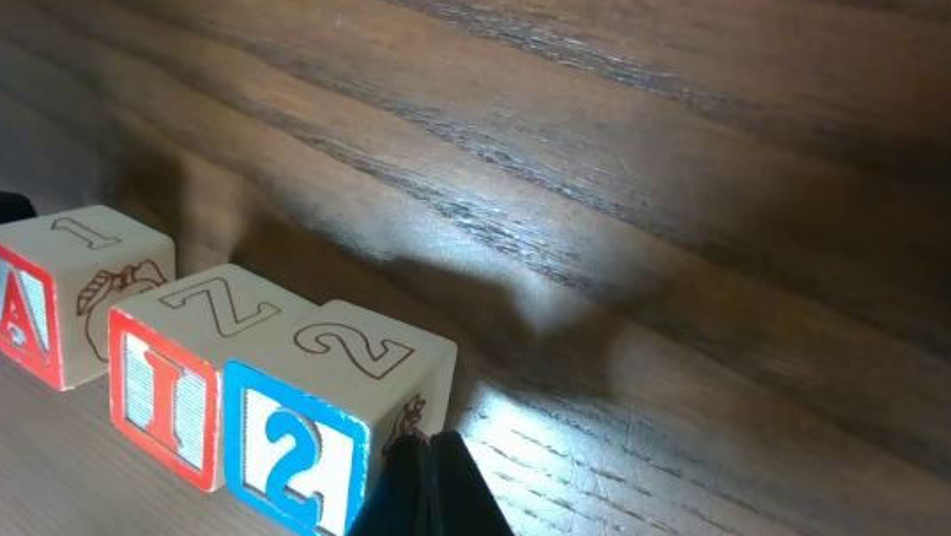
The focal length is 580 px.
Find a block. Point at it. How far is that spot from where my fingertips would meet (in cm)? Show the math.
Where the fingertips would meet: at (419, 477), depth ≈ 9.5 cm
Block: at (66, 262), depth ≈ 11.9 cm
Ahead = object depth - fingertip depth = 11.9 - 9.5 = 2.4 cm
Right of the fingertips ≈ -7.4 cm
Down from the fingertips ≈ -3.6 cm
Straight-line distance = √(ahead² + right² + down²) = √(2.4² + (-7.4)² + (-3.6)²) = 8.6 cm
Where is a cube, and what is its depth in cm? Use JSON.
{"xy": [338, 386], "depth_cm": 9.1}
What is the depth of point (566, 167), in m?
0.089
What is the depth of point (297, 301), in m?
0.118
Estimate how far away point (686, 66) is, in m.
0.077
